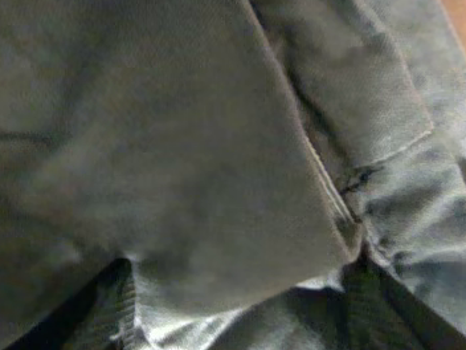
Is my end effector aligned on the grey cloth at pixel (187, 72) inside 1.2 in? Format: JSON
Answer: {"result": false}
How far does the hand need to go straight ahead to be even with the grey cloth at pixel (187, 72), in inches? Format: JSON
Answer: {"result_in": 0.4}
